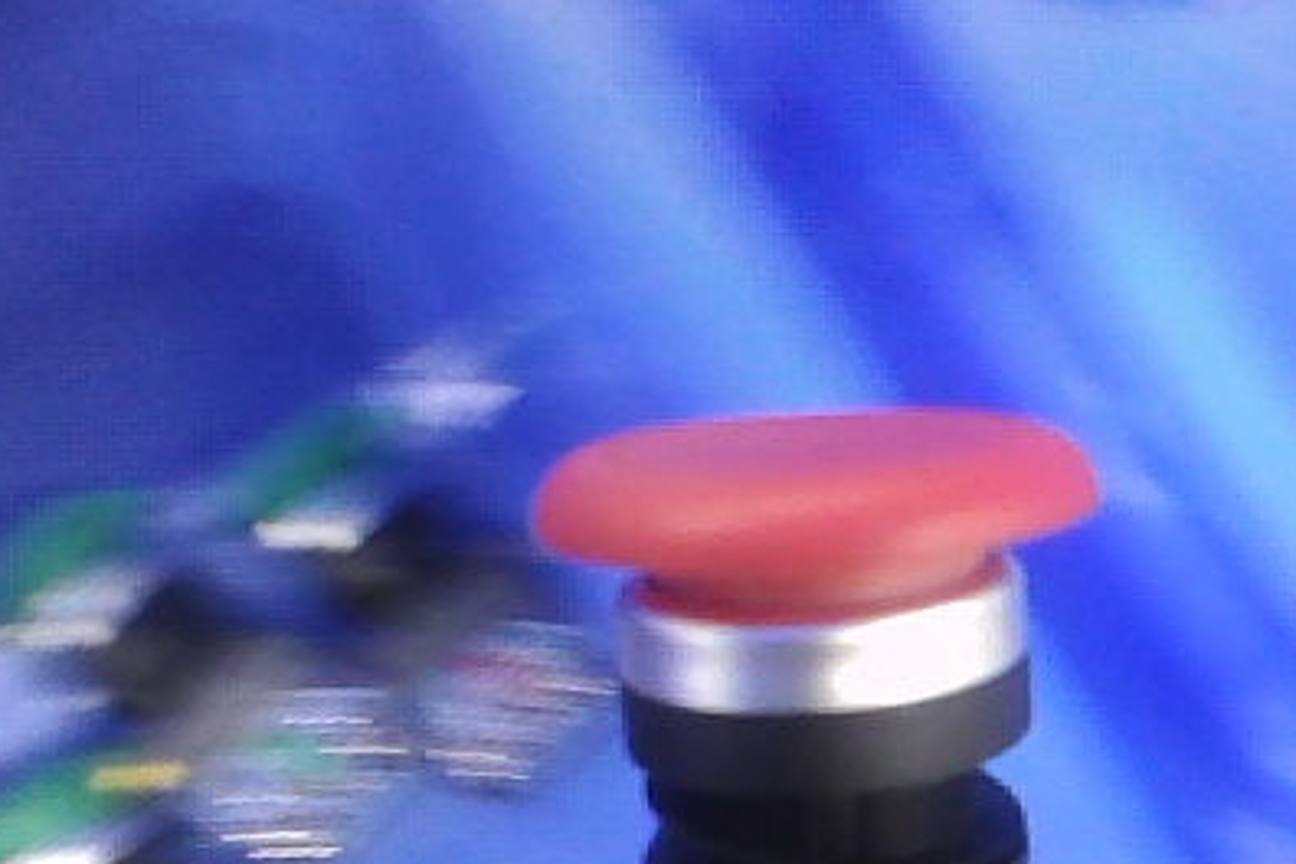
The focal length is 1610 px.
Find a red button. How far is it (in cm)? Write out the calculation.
Pixel: (790, 515)
Edges: (538, 530), (1094, 502)
Apparent span = √((1094 − 538)² + (530 − 502)²) = 557 px
Physical span ≈ 4.0 cm
Depth = focal length × physical span ÷ apparent span = 1610 × 4.0 ÷ 557 = 11.6 cm
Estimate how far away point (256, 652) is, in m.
0.289
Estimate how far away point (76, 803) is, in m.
0.280
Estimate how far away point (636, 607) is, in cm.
11.3
